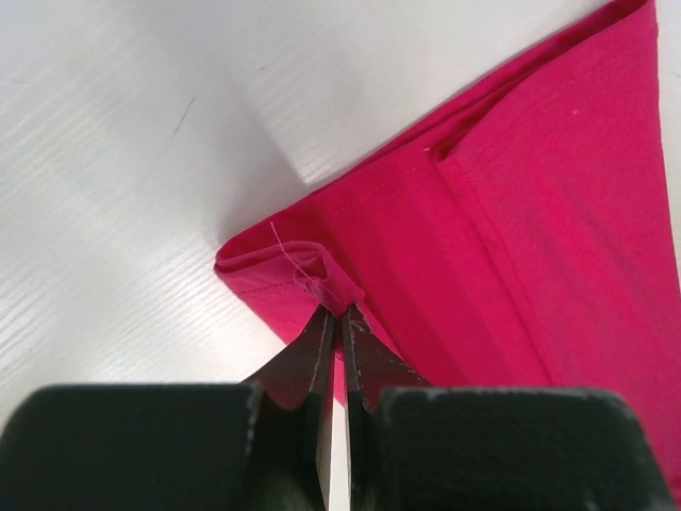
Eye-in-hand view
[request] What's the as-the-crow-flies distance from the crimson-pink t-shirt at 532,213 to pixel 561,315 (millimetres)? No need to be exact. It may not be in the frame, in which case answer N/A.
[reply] 80 mm
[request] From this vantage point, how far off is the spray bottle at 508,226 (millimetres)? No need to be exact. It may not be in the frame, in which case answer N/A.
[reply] N/A
